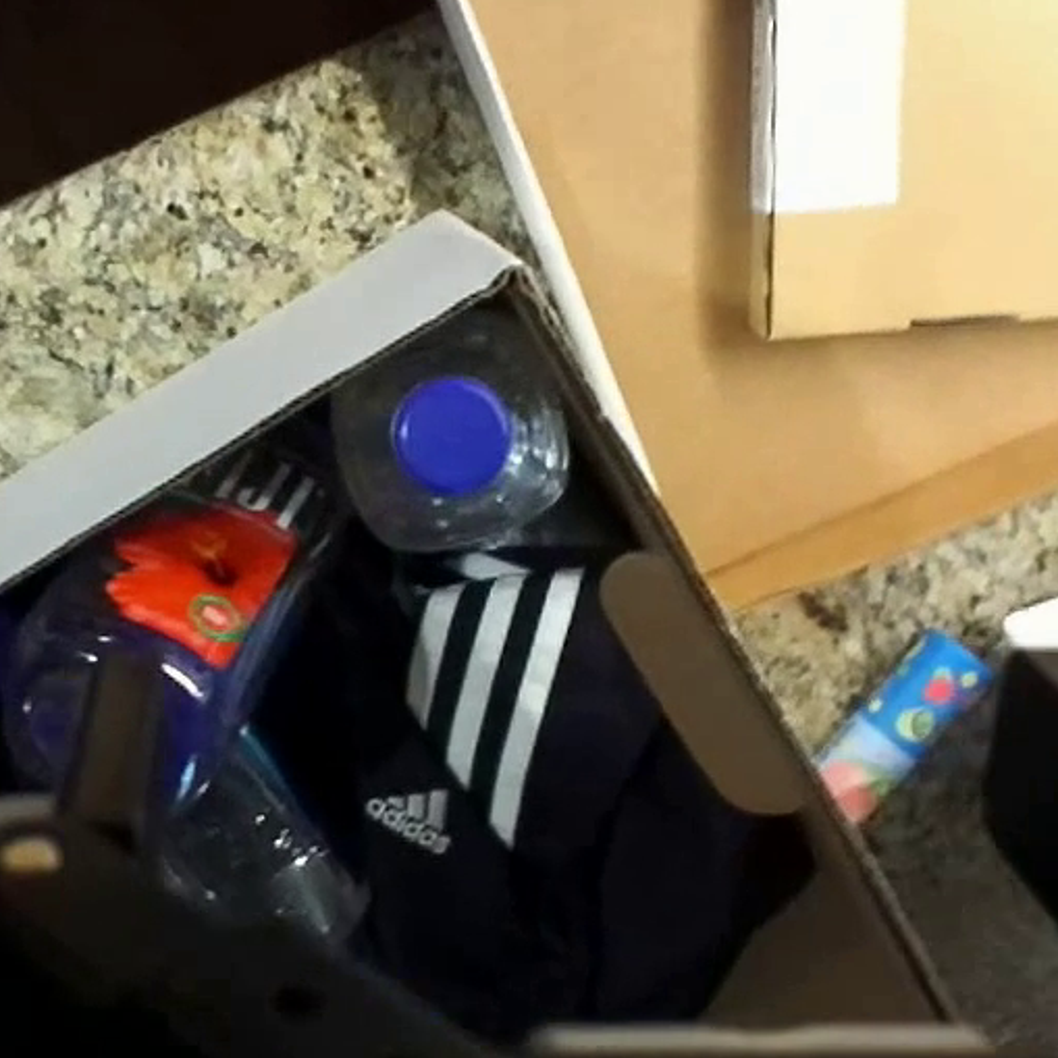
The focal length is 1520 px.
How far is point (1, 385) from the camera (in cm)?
65.8
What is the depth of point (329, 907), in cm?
53.2
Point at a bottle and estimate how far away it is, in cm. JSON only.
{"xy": [450, 420], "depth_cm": 37.8}
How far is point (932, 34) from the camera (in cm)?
59.5
